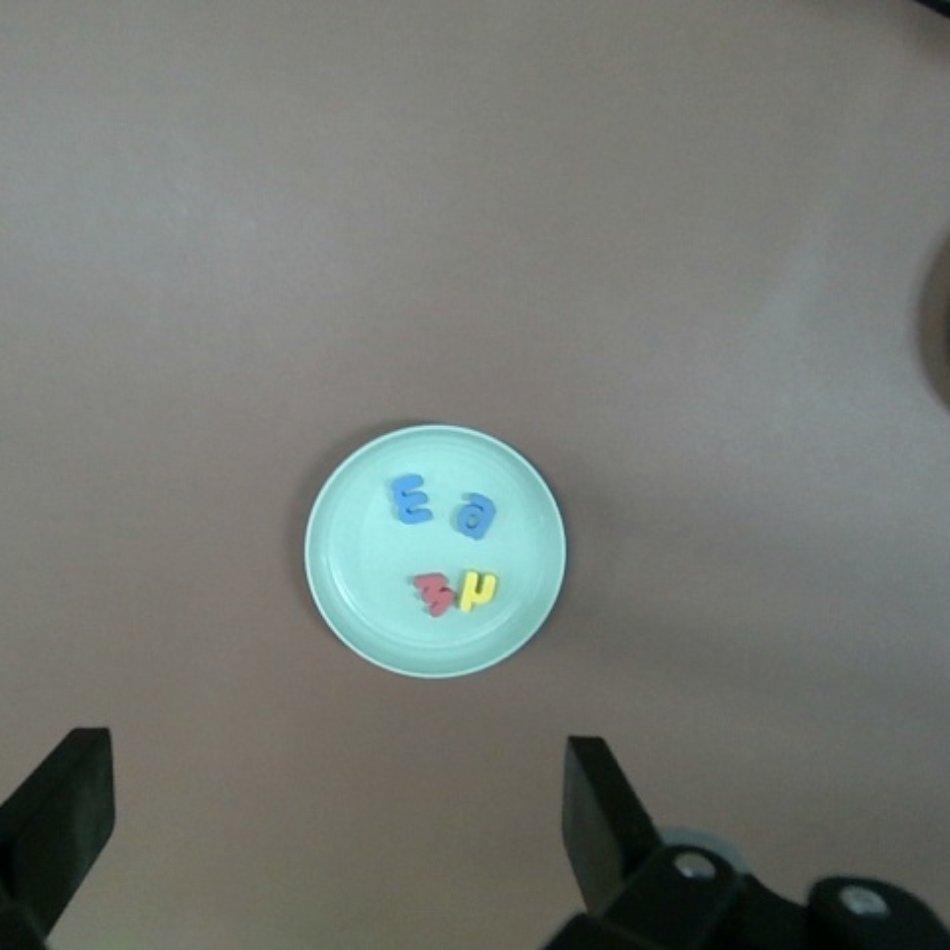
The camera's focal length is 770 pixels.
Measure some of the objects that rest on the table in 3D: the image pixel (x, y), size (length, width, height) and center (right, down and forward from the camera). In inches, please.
- turquoise plate: [432, 551], [7.7, 7.7, 0.8], [-1.3, 2.4, 23.8] in

